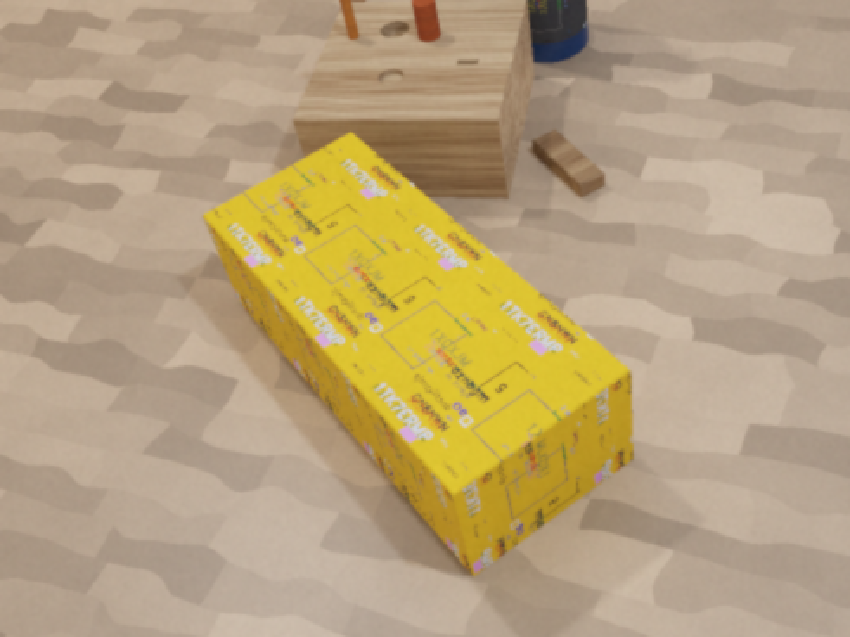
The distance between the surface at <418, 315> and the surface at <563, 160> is 7in.
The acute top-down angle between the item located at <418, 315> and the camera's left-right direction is 55°.
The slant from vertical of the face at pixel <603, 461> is 0°.
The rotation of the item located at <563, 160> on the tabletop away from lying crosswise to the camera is 61°.
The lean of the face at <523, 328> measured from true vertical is 90°.
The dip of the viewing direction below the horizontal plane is 48°.
